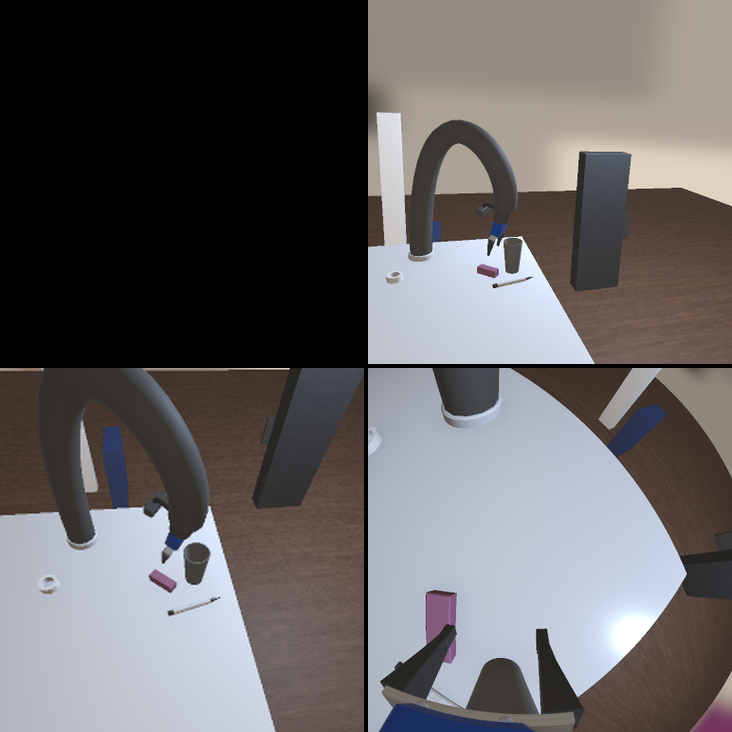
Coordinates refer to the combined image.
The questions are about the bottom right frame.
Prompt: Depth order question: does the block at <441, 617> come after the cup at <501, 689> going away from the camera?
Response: Yes.

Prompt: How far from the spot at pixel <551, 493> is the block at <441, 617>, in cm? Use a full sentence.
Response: The spot at pixel <551, 493> lies at a distance from the block at <441, 617> of about 18.0 cm.

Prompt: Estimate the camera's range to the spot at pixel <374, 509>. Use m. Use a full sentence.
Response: The camera is separated from the spot at pixel <374, 509> by 0.152 m.

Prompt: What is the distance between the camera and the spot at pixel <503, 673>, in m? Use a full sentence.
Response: The estimated depth of the spot at pixel <503, 673> from the camera is 0.137 m.

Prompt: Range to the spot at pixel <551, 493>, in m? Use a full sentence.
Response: Relative to the camera, the spot at pixel <551, 493> sits at a depth of 0.210 m.

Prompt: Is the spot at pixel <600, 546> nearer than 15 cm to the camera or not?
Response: No.

